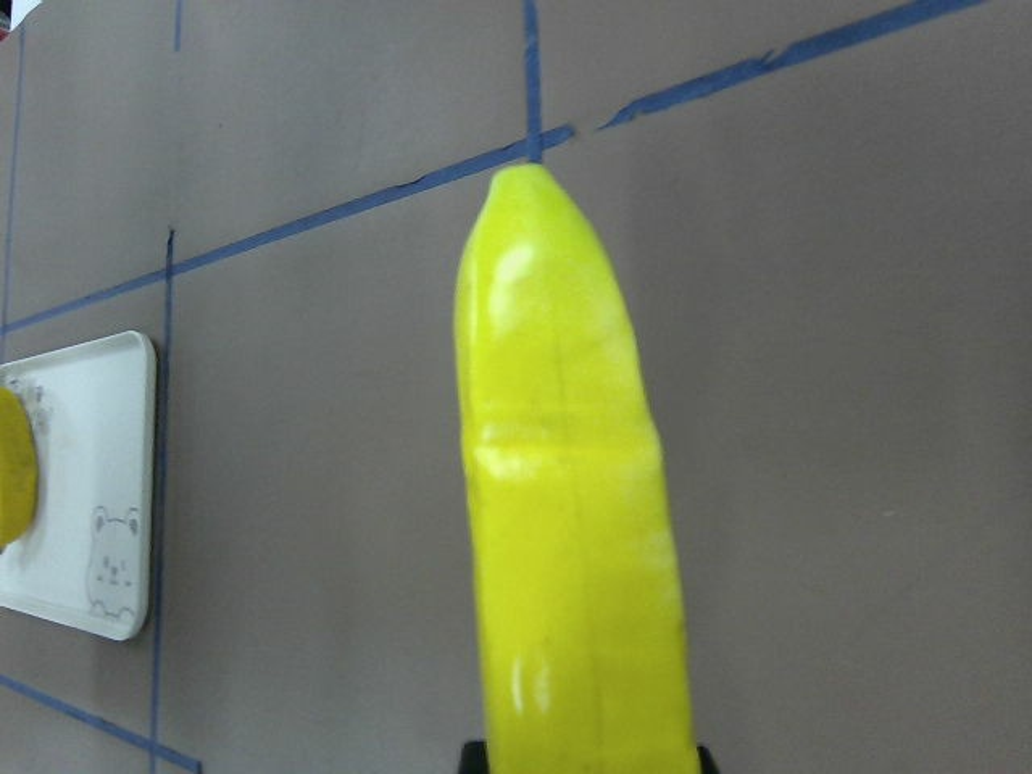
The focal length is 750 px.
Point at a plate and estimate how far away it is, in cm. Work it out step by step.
Location: (91, 482)
Edges: (78, 345), (78, 629)
Apparent size = 629 - 345 = 284 px
True size ≈ 27.4 cm
Distance from the camera = focal length * true size / apparent size = 750 * 27.4 / 284 = 72.4 cm
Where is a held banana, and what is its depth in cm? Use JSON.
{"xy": [566, 516], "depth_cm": 12.1}
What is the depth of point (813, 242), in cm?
31.4
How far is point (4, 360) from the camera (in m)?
0.887
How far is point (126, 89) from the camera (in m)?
0.734
